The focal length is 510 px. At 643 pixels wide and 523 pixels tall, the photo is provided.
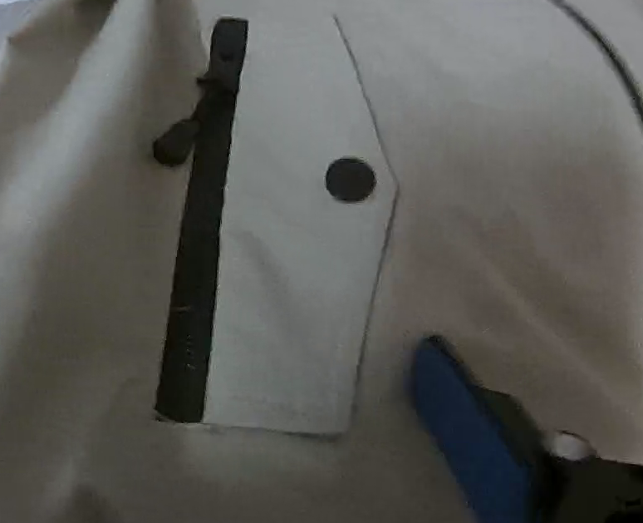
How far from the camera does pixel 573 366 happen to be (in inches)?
5.47

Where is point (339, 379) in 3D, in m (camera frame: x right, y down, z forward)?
(0.005, 0.029, 0.126)

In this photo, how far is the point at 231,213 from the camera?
13.9 cm

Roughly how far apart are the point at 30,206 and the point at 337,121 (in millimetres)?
95

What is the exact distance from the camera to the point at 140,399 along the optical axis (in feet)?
0.370

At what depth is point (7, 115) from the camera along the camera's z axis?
0.121 meters

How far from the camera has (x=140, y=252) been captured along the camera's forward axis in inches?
4.96

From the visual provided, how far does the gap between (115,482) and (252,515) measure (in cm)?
3.2

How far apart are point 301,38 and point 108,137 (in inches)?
3.22

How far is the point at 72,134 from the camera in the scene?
123mm

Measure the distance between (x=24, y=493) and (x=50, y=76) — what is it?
0.119 m

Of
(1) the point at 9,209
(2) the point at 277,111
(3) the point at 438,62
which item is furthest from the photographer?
(3) the point at 438,62

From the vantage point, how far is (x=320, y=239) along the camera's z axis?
0.140 metres

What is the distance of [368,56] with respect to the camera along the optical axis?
6.77 inches

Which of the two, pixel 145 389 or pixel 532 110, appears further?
pixel 532 110

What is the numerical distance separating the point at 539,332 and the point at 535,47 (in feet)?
0.375

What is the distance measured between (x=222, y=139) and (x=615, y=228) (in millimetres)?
140

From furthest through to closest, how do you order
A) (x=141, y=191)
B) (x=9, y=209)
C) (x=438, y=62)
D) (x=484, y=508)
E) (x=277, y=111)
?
(x=438, y=62) → (x=277, y=111) → (x=141, y=191) → (x=9, y=209) → (x=484, y=508)

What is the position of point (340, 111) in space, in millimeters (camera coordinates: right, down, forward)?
(7, -48, 160)

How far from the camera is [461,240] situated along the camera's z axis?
0.488 ft

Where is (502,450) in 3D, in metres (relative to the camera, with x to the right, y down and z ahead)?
(0.035, 0.035, 0.087)

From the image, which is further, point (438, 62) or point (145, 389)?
point (438, 62)

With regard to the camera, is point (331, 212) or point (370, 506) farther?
point (331, 212)
